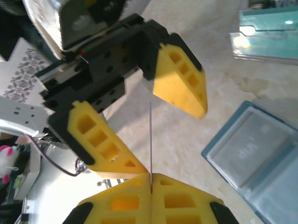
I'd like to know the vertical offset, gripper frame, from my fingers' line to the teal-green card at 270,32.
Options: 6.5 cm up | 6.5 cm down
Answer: 6.5 cm up
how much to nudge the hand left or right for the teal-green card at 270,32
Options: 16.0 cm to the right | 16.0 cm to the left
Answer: 16.0 cm to the right
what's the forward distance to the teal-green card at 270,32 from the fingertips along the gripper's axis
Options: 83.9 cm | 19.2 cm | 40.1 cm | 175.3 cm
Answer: 19.2 cm
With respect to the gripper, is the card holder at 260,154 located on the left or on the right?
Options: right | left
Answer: right
